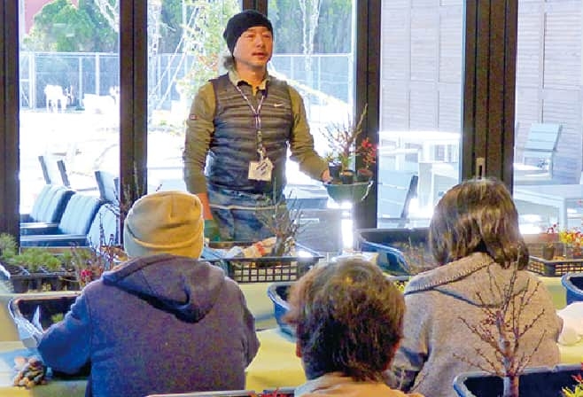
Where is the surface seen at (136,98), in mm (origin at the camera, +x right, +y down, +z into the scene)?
(-752, -482, 7531)

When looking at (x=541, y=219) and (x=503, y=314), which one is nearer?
(x=503, y=314)

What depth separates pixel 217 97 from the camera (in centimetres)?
667

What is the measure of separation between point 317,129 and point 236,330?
4259mm

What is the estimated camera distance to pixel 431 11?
336 inches

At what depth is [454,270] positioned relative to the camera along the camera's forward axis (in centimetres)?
395

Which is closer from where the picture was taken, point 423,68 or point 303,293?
point 303,293

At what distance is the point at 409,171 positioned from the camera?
8558mm

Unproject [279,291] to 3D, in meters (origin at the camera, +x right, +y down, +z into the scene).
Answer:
(-0.04, 0.30, 5.10)

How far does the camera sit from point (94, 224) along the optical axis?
7.60 m

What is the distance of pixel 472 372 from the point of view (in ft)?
11.3

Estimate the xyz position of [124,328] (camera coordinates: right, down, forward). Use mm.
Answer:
(-401, 312, 3741)

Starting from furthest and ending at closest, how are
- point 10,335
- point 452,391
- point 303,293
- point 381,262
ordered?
point 381,262, point 10,335, point 452,391, point 303,293

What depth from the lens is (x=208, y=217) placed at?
6.34m

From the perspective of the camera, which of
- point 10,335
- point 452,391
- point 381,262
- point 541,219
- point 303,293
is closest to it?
point 303,293

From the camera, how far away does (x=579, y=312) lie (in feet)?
16.4

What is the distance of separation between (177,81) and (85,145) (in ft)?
1.84

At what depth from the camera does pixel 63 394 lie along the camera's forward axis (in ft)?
13.1

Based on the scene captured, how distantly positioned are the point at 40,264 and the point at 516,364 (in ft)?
8.53

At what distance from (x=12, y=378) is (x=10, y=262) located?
1.69m

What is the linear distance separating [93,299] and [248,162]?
9.83 ft

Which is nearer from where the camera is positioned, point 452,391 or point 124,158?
point 452,391

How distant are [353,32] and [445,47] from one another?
2.27 ft
